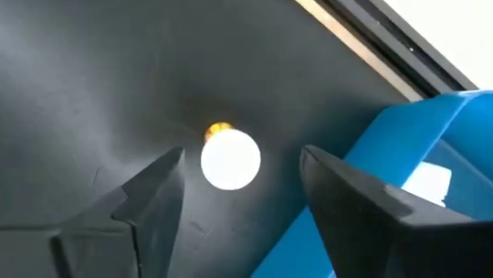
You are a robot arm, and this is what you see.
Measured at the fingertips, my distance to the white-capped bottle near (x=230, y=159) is 1 inch.
